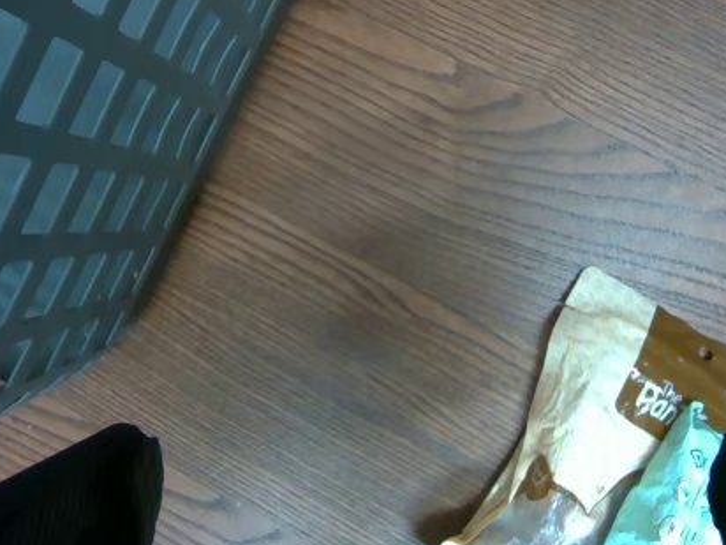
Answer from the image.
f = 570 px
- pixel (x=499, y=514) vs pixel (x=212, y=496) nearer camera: Pixel (x=499, y=514)
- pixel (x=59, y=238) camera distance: 0.219 m
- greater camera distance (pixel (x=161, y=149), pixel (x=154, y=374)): Pixel (x=154, y=374)
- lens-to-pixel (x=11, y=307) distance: 0.213 m
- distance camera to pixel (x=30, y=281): 0.216 m
